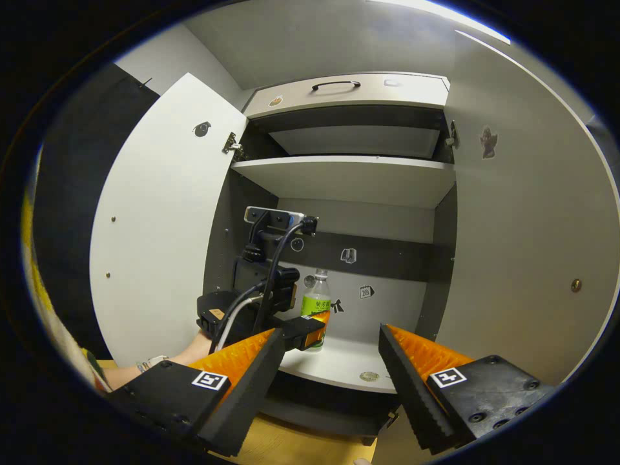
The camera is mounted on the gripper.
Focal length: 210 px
<question>Roughly how far is the bottle at (317, 300) from the spot at (225, 152) in the actual scene? (Unit: m) No need to be exact.</question>
<answer>About 0.42m.</answer>
<question>If you measured straight from the spot at (205, 236) to the spot at (330, 190) with a ruler, what would you get? (Unit: m) No need to be exact.</question>
<answer>About 0.32m.</answer>
<question>What's the as-the-crow-flies distance from the spot at (280, 105) to the spot at (274, 117)? (Unit: m) No need to be exact.</question>
<answer>About 0.04m.</answer>
